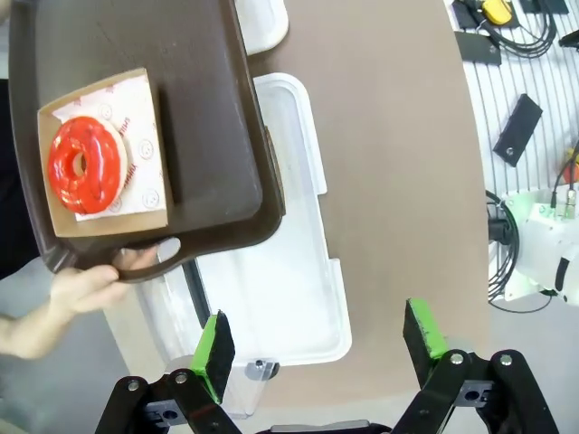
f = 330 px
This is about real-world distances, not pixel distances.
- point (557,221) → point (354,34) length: 50.7 centimetres
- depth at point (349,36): 42.2 centimetres
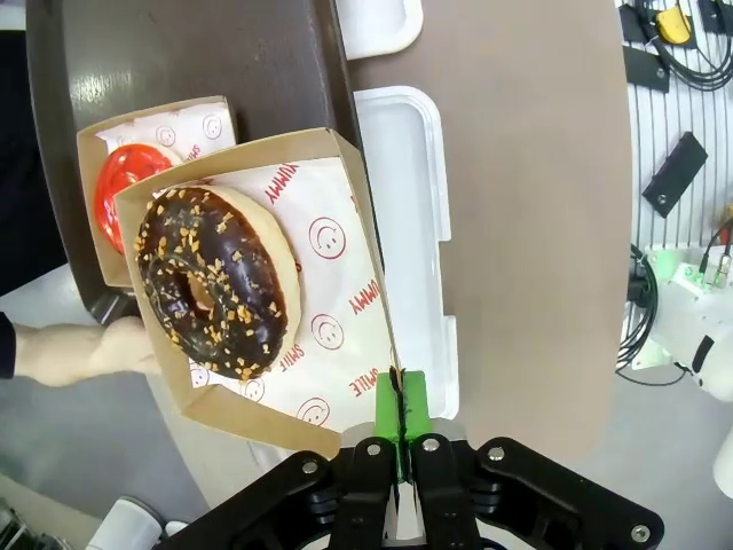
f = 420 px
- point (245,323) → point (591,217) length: 46.2 centimetres
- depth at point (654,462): 136.3 centimetres
